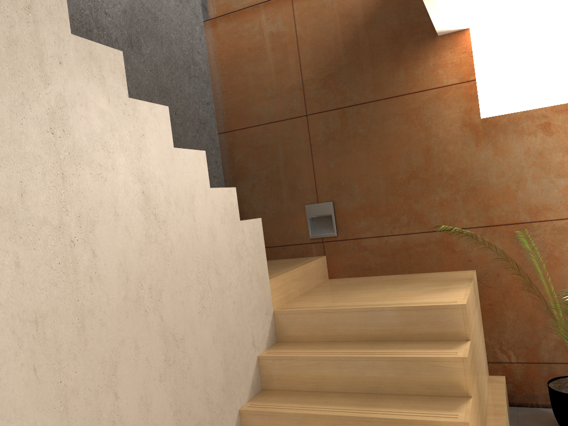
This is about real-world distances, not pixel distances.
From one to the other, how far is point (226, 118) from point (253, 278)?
70.4 inches

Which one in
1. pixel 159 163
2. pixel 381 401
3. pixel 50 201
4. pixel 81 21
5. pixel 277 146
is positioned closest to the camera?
pixel 50 201

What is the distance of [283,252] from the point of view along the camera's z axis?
3883 millimetres

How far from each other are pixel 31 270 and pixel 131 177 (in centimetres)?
55

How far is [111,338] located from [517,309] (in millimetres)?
2633

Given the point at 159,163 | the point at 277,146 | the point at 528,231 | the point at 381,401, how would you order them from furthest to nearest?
the point at 277,146 → the point at 528,231 → the point at 381,401 → the point at 159,163

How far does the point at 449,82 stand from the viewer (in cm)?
331

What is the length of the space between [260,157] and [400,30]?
139 centimetres

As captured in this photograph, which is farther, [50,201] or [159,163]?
[159,163]

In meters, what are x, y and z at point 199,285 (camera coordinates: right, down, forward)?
(-0.38, 0.33, 2.20)

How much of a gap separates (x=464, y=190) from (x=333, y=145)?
38.7 inches

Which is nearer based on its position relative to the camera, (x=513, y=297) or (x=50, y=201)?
(x=50, y=201)

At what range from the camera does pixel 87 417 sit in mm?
1561

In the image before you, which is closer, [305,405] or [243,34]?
[305,405]

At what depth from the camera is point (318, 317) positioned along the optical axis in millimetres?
2720

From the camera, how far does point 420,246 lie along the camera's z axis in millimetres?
3455

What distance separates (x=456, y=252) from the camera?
336 cm

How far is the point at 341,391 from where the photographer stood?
2.43 metres

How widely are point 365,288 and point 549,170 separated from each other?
1.38 metres

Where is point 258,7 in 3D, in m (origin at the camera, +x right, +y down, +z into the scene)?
(-0.20, -1.61, 3.85)

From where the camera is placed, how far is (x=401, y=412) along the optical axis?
2.12 meters

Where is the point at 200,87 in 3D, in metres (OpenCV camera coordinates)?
(-0.66, -0.99, 3.89)

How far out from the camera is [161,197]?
6.64 ft
